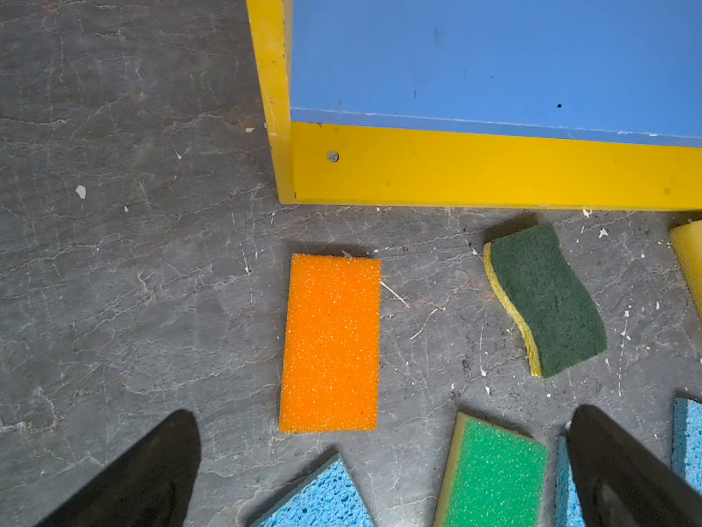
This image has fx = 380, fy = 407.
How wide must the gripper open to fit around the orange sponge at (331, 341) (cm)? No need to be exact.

Approx. 7 centimetres

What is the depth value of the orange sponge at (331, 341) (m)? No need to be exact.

Approx. 0.28 metres

